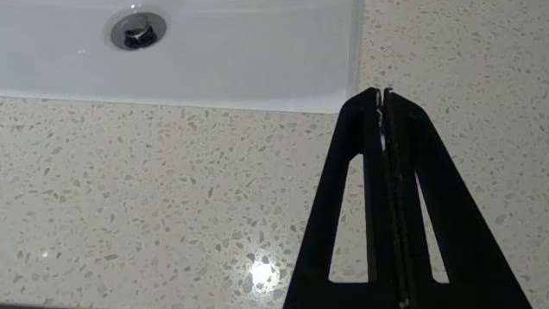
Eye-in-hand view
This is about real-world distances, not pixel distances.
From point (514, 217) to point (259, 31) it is 36 centimetres.
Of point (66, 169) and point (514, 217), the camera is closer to point (514, 217).
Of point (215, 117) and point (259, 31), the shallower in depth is point (215, 117).
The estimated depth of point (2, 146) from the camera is 31 centimetres.
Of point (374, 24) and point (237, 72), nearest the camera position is point (374, 24).
